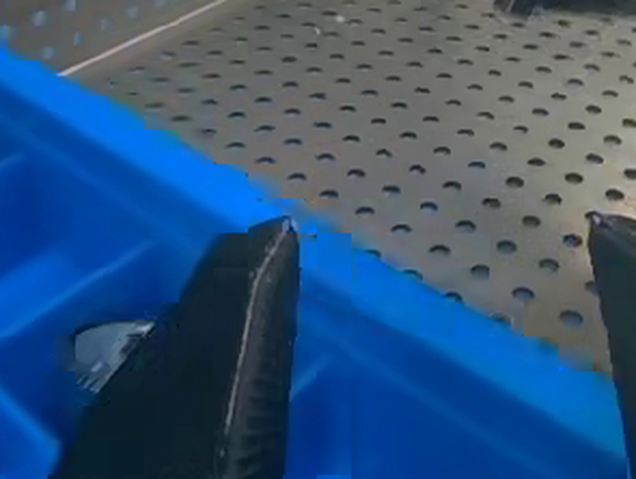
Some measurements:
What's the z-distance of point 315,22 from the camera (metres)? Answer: Point 315,22 has a depth from the camera of 0.386 metres.
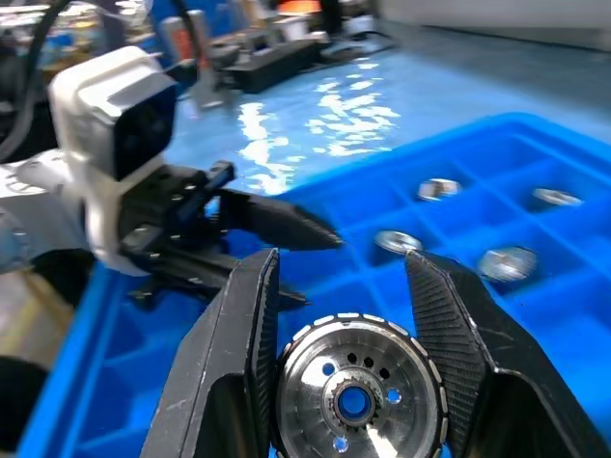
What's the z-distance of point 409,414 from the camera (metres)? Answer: Point 409,414 has a depth from the camera of 0.077 metres.
